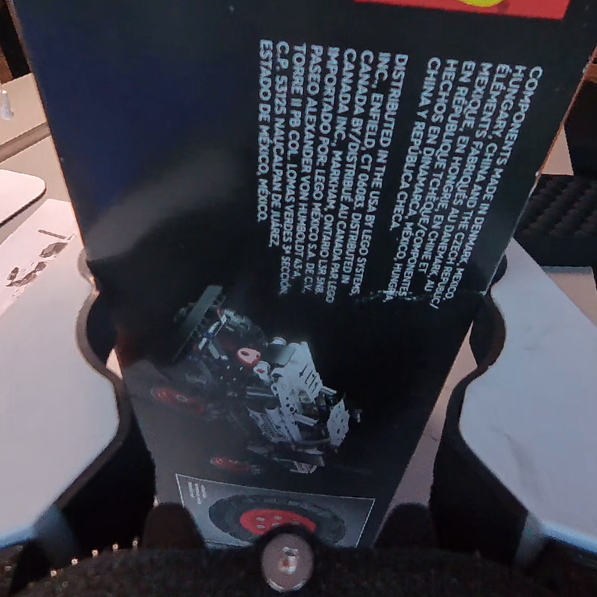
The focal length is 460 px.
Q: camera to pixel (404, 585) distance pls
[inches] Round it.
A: 2
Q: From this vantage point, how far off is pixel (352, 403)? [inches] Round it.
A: 5
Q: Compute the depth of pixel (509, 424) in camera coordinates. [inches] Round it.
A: 3
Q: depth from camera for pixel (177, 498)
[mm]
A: 172
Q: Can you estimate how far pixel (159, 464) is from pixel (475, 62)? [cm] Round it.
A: 15
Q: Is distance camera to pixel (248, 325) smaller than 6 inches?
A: Yes.
